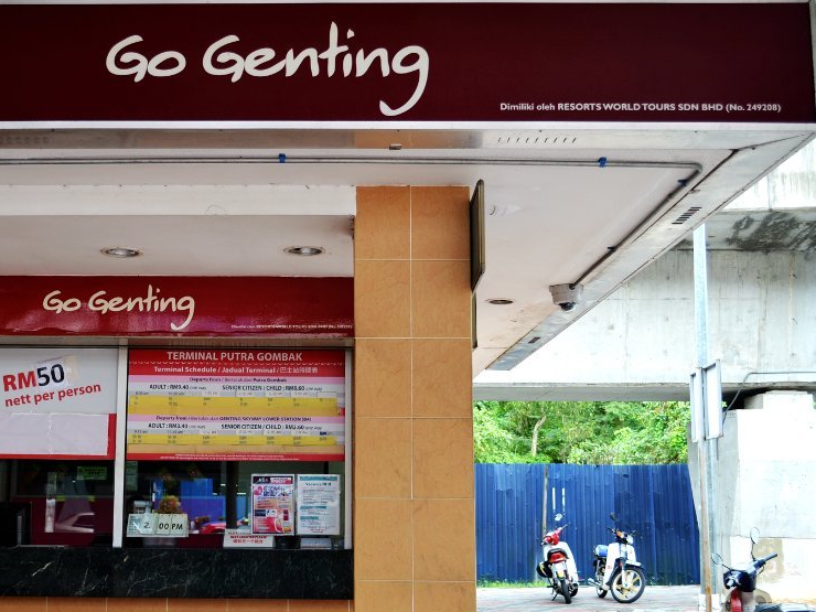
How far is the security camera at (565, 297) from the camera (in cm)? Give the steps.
Edge pixels: (548, 289), (582, 289)
True span ≈ 22.9 cm
Span in the image = 582 - 548 = 34 px
Focal length ≈ 1050 px
Distance = focal length × true span / span in the image = 1050 × 22.9 / 34 = 707.2 cm
